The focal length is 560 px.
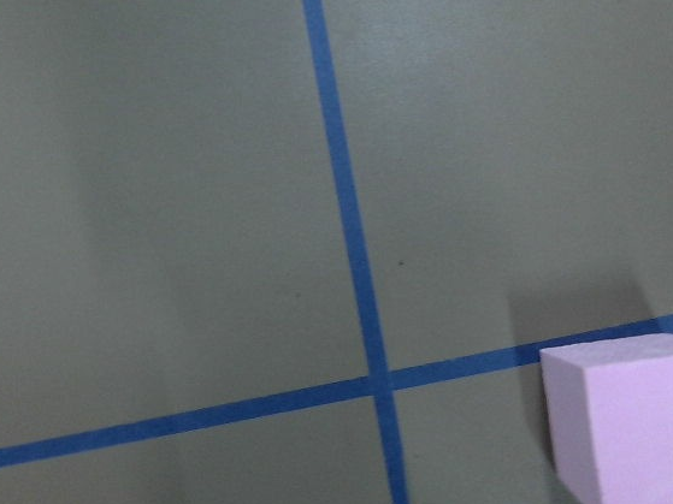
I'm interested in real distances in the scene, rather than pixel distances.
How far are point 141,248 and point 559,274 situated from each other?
0.709 ft

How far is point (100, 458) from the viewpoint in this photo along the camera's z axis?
0.290 m

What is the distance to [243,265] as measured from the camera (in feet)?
0.952

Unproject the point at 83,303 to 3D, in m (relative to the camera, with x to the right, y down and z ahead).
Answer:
(-0.135, 0.028, 0.295)

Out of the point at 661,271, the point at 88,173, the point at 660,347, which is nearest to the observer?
the point at 660,347

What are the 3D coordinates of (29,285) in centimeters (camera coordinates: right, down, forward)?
(-16.6, 1.8, 29.8)

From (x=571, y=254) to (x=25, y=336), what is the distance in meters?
0.288

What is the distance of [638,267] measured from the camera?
277 mm

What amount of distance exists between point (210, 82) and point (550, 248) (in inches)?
7.78

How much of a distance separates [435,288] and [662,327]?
0.112 m

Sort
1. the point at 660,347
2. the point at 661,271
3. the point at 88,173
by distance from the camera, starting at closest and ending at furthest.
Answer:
1. the point at 660,347
2. the point at 661,271
3. the point at 88,173

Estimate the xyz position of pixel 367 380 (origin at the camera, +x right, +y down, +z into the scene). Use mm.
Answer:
(16, 65, 283)

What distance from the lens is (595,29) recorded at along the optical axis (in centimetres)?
28.5

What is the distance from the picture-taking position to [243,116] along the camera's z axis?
0.295m

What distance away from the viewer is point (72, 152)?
0.300 meters

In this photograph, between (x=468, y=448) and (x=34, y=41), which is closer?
(x=468, y=448)

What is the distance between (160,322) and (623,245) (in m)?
0.239

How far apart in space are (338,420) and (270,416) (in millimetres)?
35

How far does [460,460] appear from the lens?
0.911ft

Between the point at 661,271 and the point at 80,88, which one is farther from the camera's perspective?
the point at 80,88

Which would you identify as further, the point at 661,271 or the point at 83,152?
the point at 83,152

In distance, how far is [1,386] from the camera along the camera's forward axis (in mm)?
296

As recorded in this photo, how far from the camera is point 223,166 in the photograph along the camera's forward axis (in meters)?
0.294
